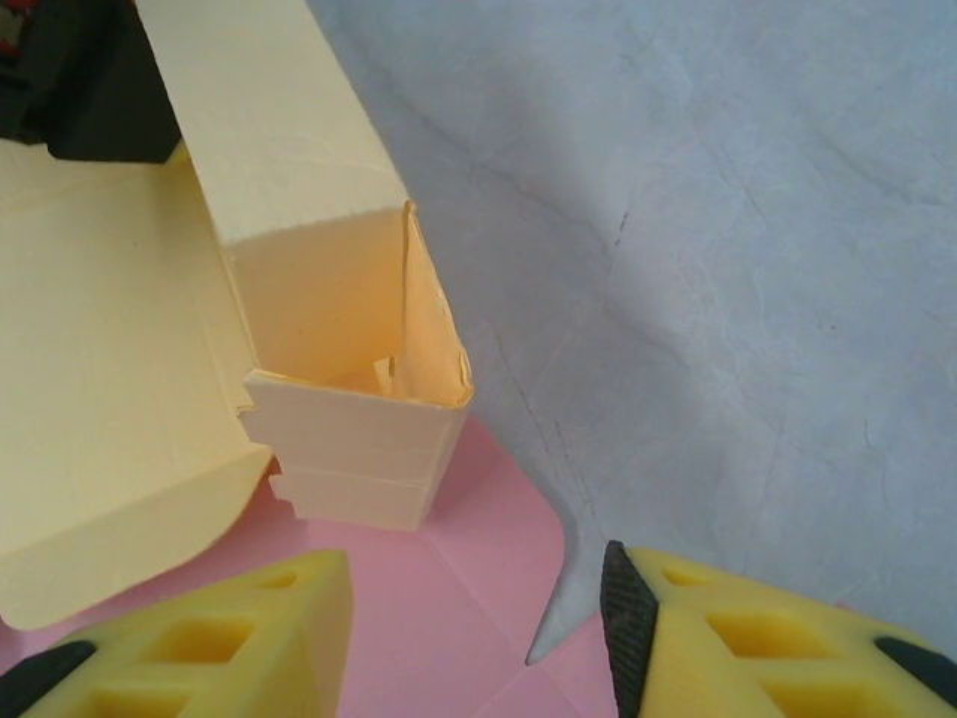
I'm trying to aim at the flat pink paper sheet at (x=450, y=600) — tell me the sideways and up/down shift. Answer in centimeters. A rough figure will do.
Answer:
You'd go 1 cm left and 8 cm down.
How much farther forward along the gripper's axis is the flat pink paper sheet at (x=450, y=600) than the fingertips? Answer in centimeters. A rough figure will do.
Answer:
Around 7 cm forward.
